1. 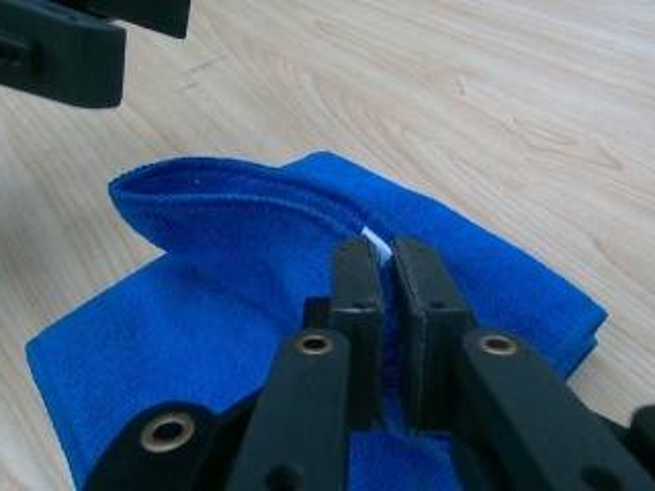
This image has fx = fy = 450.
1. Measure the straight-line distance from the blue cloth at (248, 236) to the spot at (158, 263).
8.1 centimeters.
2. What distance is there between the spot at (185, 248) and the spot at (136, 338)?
5.1 centimeters.
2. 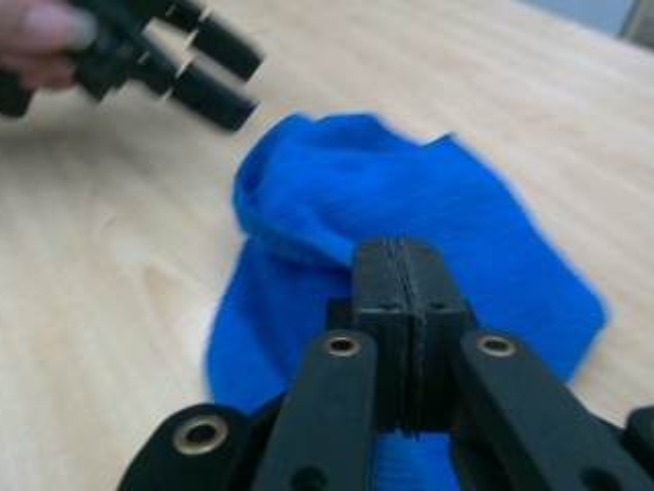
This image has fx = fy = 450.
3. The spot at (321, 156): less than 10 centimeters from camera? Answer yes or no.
No.
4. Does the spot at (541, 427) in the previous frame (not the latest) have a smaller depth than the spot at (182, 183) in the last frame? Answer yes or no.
Yes.
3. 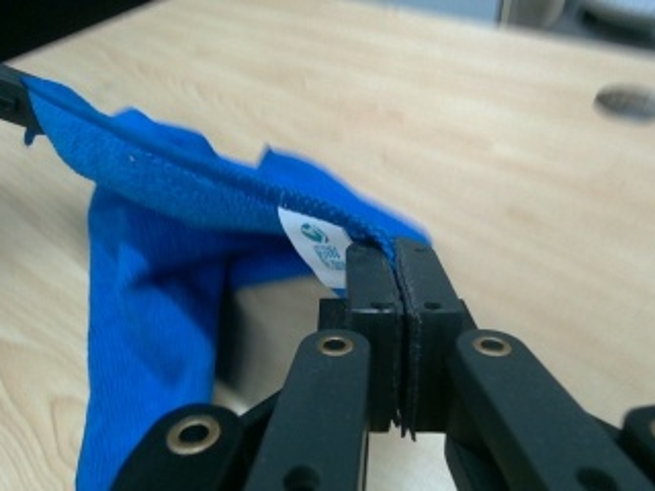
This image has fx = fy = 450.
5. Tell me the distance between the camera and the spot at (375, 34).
44.6 centimeters.
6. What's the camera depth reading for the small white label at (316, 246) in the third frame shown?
14.2 centimeters.
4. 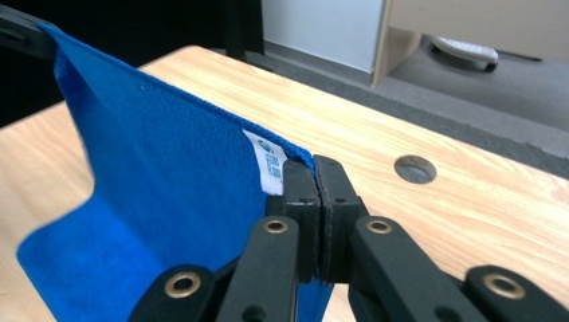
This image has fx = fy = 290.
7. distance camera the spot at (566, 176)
106.9 centimeters.
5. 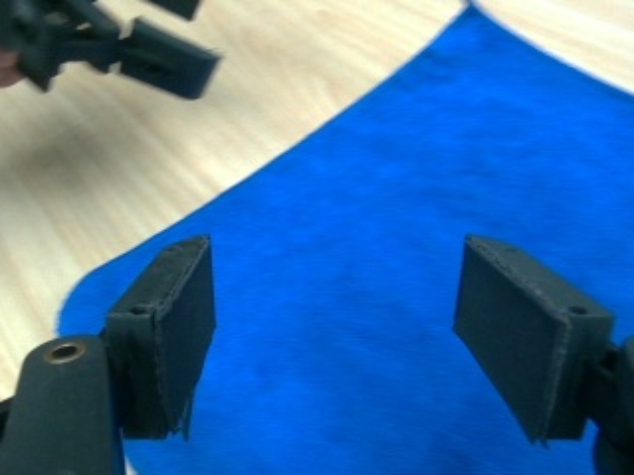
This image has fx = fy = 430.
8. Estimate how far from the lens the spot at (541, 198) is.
21.0 centimeters.
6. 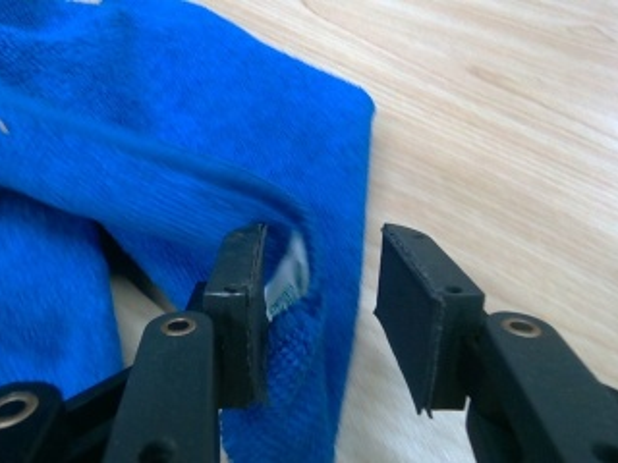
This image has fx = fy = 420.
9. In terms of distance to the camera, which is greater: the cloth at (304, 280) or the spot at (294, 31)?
The spot at (294, 31).
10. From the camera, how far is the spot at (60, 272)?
10.6 centimeters.
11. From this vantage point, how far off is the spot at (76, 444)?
5.6 centimeters.
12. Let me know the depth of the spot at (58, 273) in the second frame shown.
21.3 centimeters.
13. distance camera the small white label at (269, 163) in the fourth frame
13.7 centimeters.
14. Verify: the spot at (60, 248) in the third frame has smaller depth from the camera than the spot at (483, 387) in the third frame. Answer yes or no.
No.
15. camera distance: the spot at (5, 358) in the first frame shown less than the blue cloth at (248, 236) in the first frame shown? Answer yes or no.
No.
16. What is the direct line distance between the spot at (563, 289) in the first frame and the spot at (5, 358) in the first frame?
21.8 centimeters.
